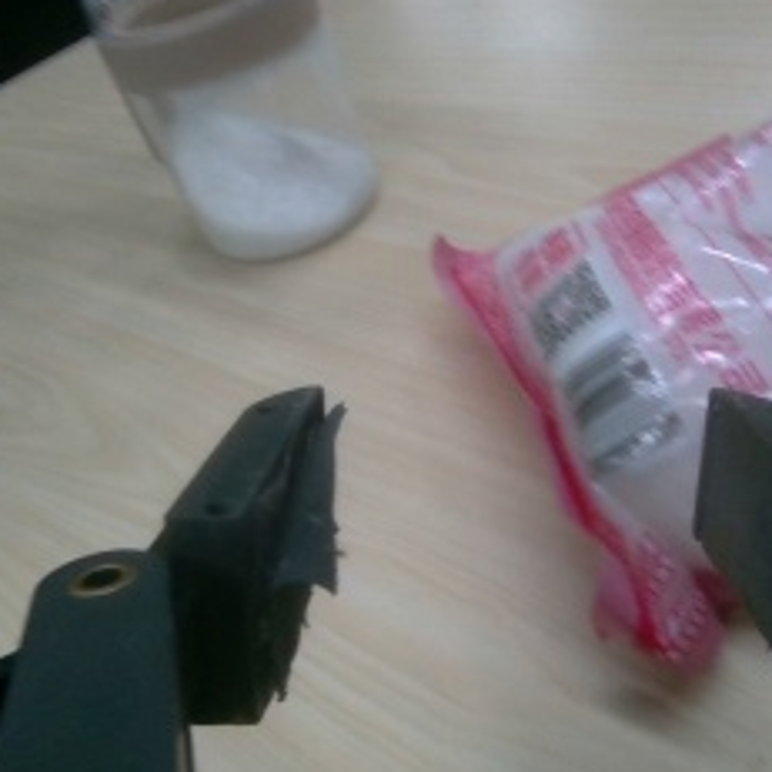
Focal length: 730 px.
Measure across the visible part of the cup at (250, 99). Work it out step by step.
Physical span ≈ 7.5 cm
Edge pixels: (146, 135), (335, 70)
Span in the image = √((335 − 146)² + (135 − 70)²) = 200 px
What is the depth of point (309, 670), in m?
0.174
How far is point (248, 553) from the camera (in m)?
0.069
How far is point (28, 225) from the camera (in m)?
0.385
